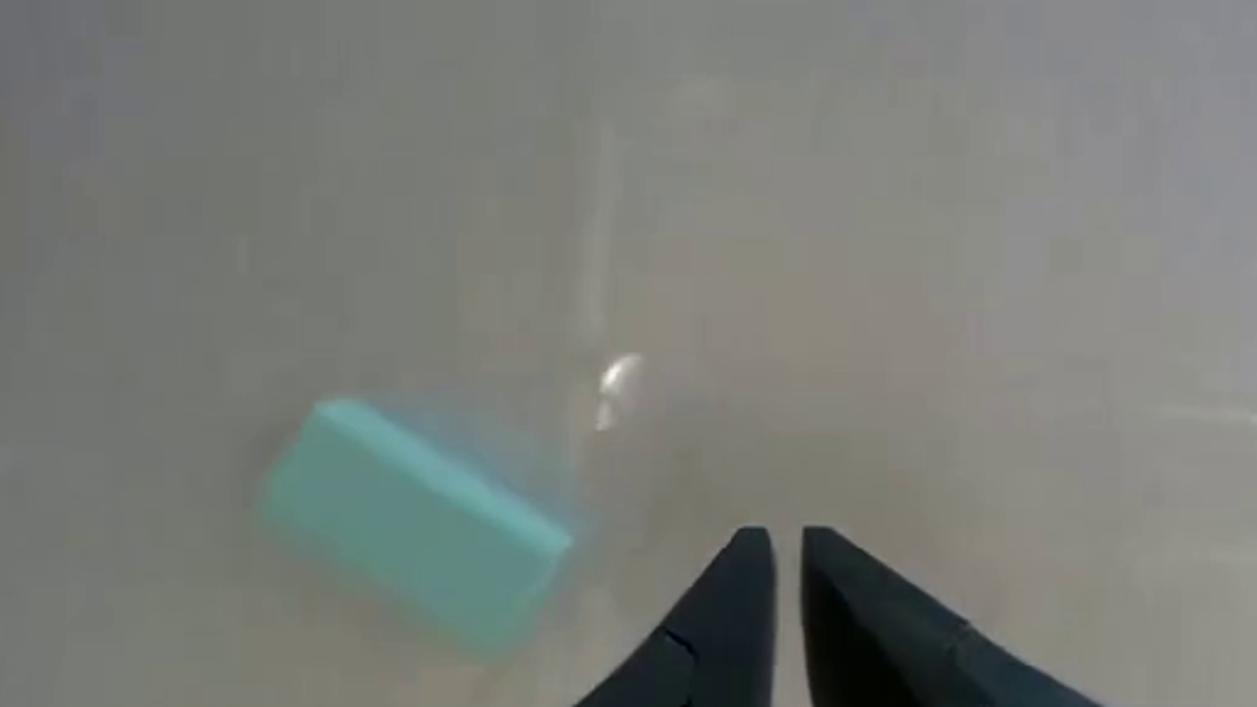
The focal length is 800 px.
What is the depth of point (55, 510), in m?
0.181
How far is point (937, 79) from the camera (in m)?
0.187
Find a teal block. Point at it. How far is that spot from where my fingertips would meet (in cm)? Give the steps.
Where the fingertips would meet: at (803, 570), depth ≈ 10.9 cm
Teal block: at (392, 505), depth ≈ 17.1 cm
Forward = object depth - fingertip depth = 17.1 - 10.9 = 6.2 cm
Right of the fingertips ≈ -8.2 cm
Down from the fingertips ≈ -0.3 cm
Distance = √(forward² + right² + down²) = √(6.2² + (-8.2)² + (-0.3)²) = 10.3 cm
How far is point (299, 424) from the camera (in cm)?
18.2
